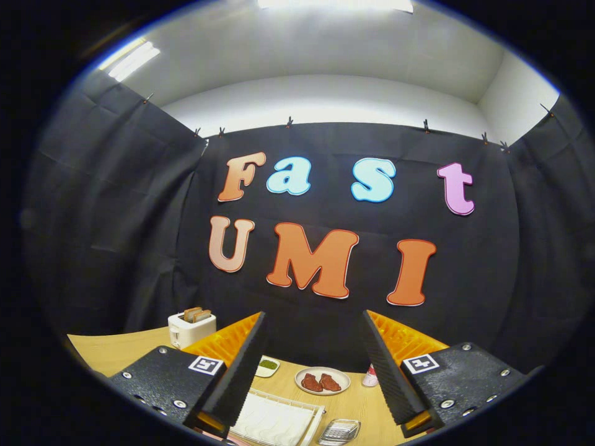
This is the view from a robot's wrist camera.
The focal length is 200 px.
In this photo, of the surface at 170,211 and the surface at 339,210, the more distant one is the surface at 170,211.
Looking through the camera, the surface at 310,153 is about 963 millimeters away.
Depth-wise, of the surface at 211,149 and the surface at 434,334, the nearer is the surface at 434,334.
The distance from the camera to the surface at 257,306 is 812 millimeters.
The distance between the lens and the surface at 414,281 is 627 millimeters.
